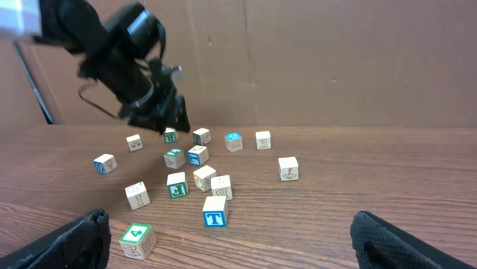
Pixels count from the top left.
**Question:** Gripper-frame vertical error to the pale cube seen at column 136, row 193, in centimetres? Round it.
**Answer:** Down: 18 centimetres

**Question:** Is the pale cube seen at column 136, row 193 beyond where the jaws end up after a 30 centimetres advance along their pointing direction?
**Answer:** No

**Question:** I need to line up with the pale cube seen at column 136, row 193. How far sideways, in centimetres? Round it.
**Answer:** Left: 17 centimetres

